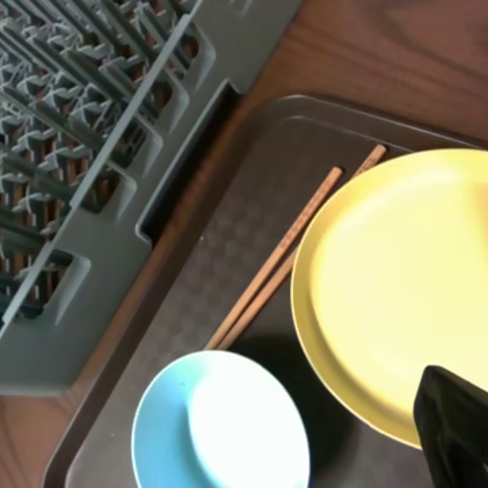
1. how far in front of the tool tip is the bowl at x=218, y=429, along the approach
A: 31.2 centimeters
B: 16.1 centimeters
B
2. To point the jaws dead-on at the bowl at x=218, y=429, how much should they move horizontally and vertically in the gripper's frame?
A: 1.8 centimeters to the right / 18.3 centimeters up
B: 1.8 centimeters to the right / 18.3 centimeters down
B
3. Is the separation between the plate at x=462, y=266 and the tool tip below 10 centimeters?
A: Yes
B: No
B
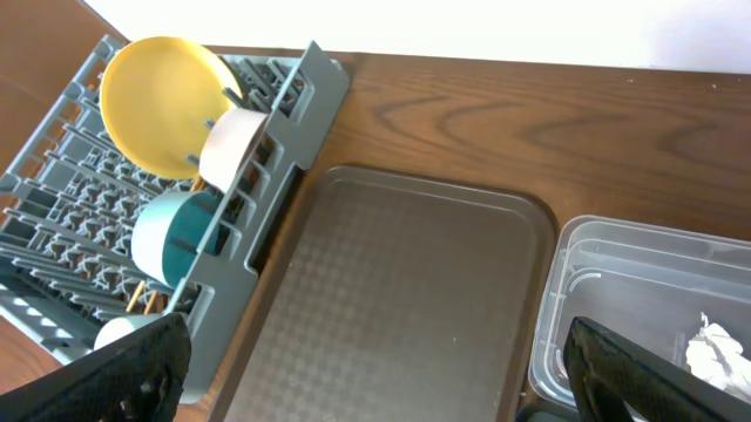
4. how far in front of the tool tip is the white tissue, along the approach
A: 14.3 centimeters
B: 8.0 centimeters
A
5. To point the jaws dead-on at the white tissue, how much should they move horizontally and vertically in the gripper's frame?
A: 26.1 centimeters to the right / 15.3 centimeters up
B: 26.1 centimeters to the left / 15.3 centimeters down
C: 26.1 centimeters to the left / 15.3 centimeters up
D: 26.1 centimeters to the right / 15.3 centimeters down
D
